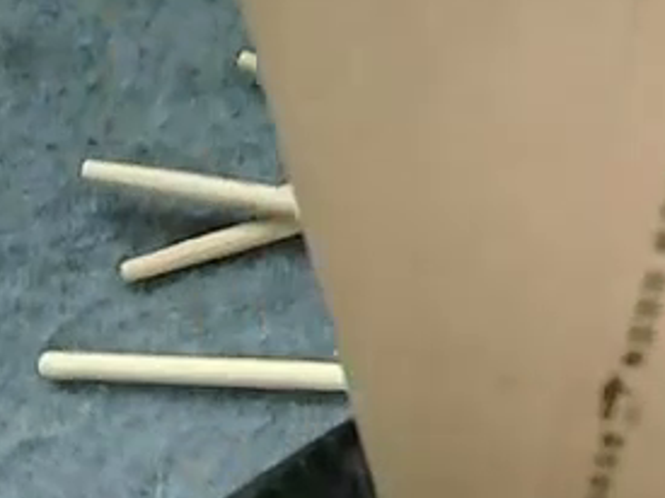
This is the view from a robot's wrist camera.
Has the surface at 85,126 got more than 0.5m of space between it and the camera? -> no
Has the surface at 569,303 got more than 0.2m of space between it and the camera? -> no
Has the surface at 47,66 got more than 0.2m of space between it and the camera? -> yes
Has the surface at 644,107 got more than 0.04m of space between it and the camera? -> yes
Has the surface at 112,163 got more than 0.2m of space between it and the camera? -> yes
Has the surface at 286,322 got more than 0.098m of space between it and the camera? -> yes
